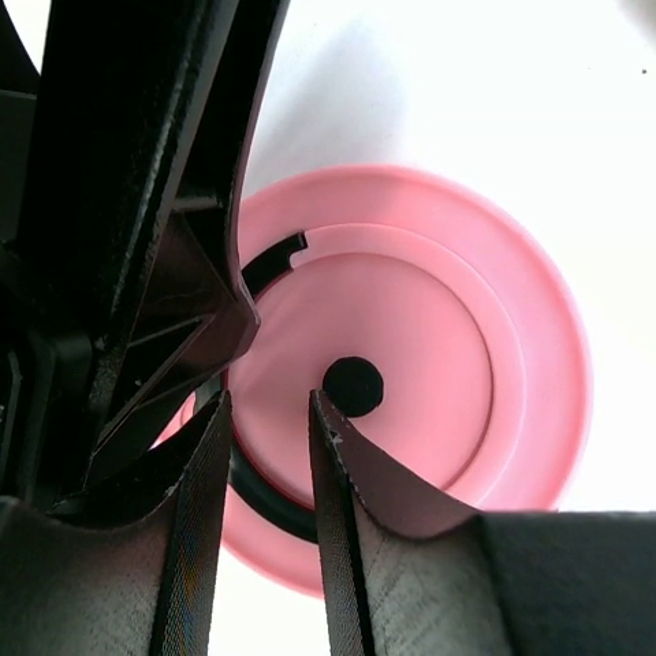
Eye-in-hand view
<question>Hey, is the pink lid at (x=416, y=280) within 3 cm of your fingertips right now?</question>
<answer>Nope.</answer>
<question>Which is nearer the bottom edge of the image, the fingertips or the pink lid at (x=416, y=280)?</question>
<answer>The fingertips.</answer>
